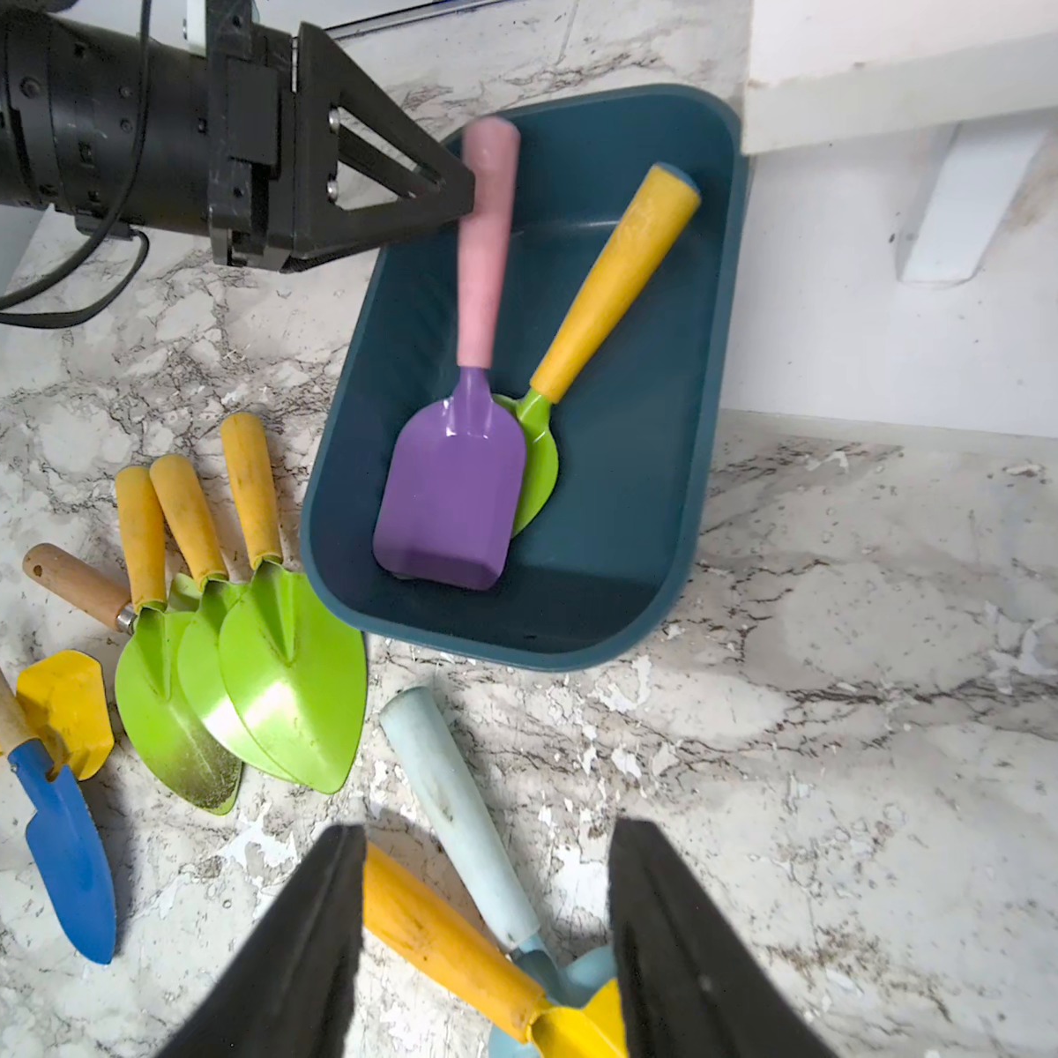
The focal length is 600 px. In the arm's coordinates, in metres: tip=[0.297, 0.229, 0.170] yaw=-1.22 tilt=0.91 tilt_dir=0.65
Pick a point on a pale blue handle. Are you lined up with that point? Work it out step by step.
Pale blue handle: at (441, 780)
Spot straight below the gripper: (616, 821)
Gap right in the picture ≈ -0.066 m
Gap up in the picture ≈ 0.014 m
Picture right, in the arm's axes = (cos(yaw), sin(yaw)) = (cos(-1.22), sin(-1.22)) = (0.344, -0.939)
Picture up, in the arm's axes = (-sin(yaw), cos(yaw)) = (0.939, 0.344)
Move = gap right × picture right + gap up × picture up = -0.066 × (0.344, -0.939) + 0.014 × (0.939, 0.344) = (-0.010, 0.067) m
Target = tip + move = (0.297, 0.229) + (-0.010, 0.067) = (0.287, 0.296) m
Distance to move = √((-0.010)² + 0.067²) = 0.068 m
Lined up (within 0.02 m)? 0.068 ≥ 0.02, so no
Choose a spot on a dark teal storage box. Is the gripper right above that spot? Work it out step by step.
Dark teal storage box: at (599, 563)
Spot straight below the gripper: (616, 821)
Gap right in the picture ≈ 0.002 m
Gap up in the picture ≈ 0.098 m
Picture right, in the arm's axes = (cos(yaw), sin(yaw)) = (cos(-1.22), sin(-1.22)) = (0.344, -0.939)
Picture up, in the arm's axes = (-sin(yaw), cos(yaw)) = (0.939, 0.344)
Move = gap right × picture right + gap up × picture up = 0.002 × (0.344, -0.939) + 0.098 × (0.939, 0.344) = (0.093, 0.032) m
Target = tip + move = (0.297, 0.229) + (0.093, 0.032) = (0.390, 0.261) m
Distance to move = √(0.093² + 0.032²) = 0.098 m
Lined up (within 0.02 m)? 0.098 ≥ 0.02, so no
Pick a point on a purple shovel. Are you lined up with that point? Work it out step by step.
Purple shovel: at (458, 460)
Spot straight below the gripper: (616, 821)
Gap right in the picture ≈ -0.054 m
Gap up in the picture ≈ 0.142 m
Picture right, in the arm's axes = (cos(yaw), sin(yaw)) = (cos(-1.22), sin(-1.22)) = (0.344, -0.939)
Picture up, in the arm's axes = (-sin(yaw), cos(yaw)) = (0.939, 0.344)
Move = gap right × picture right + gap up × picture up = -0.054 × (0.344, -0.939) + 0.142 × (0.939, 0.344) = (0.115, 0.100) m
Target = tip + move = (0.297, 0.229) + (0.115, 0.100) = (0.412, 0.329) m
Distance to move = √(0.115² + 0.100²) = 0.152 m
Lined up (within 0.02 m)? 0.152 ≥ 0.02, so no
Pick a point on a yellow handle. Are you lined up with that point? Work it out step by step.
Yellow handle: at (664, 204)
Spot straight below the gripper: (616, 821)
Gap right in the picture ≈ 0.047 m
Gap up in the picture ≈ 0.225 m
Picture right, in the arm's axes = (cos(yaw), sin(yaw)) = (cos(-1.22), sin(-1.22)) = (0.344, -0.939)
Picture up, in the arm's axes = (-sin(yaw), cos(yaw)) = (0.939, 0.344)
Move = gap right × picture right + gap up × picture up = 0.047 × (0.344, -0.939) + 0.225 × (0.939, 0.344) = (0.227, 0.033) m
Target = tip + move = (0.297, 0.229) + (0.227, 0.033) = (0.524, 0.262) m
Distance to move = √(0.227² + 0.033²) = 0.229 m
Lined up (within 0.02 m)? 0.229 ≥ 0.02, so no
